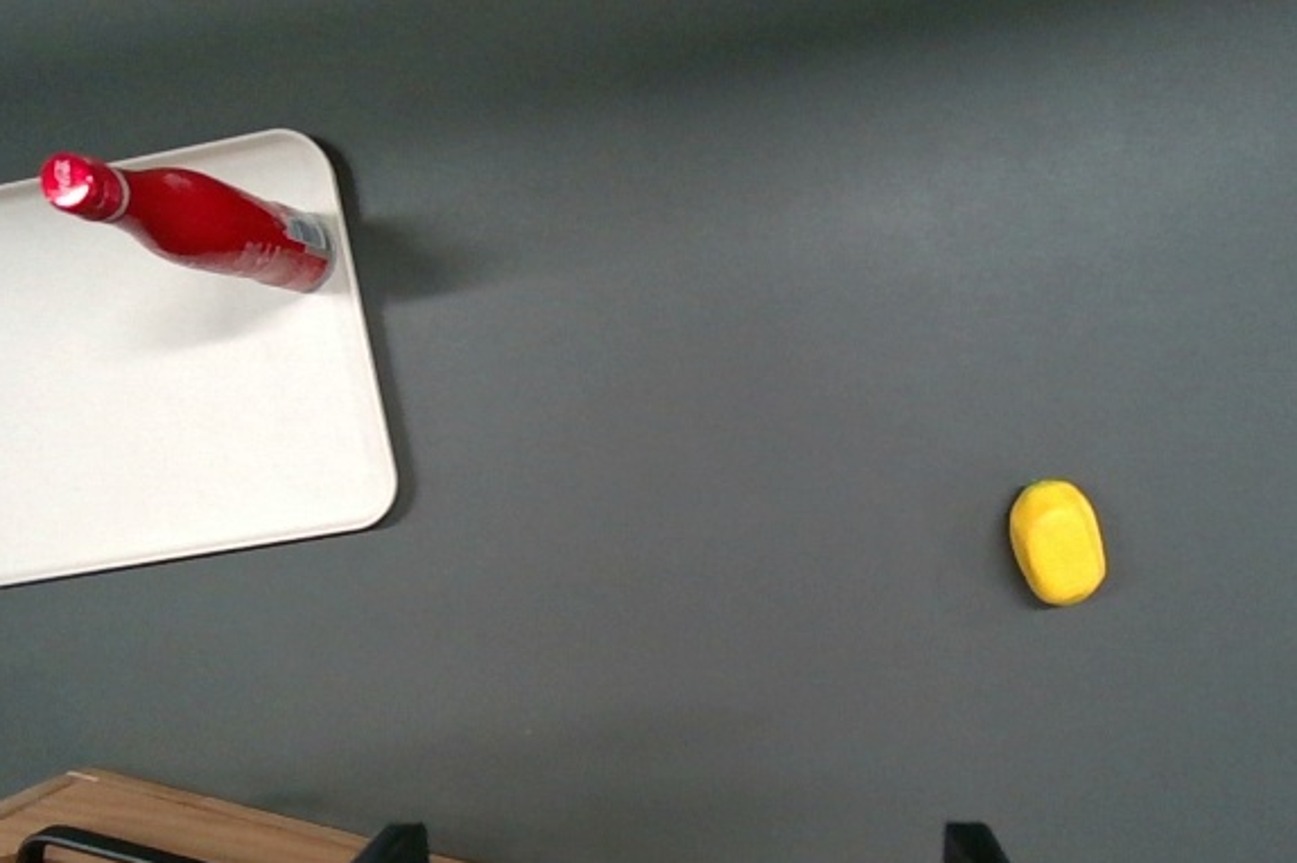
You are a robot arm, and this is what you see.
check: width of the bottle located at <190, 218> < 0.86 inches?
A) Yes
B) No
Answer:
B) No
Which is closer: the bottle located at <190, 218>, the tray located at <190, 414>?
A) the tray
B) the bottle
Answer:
B) the bottle
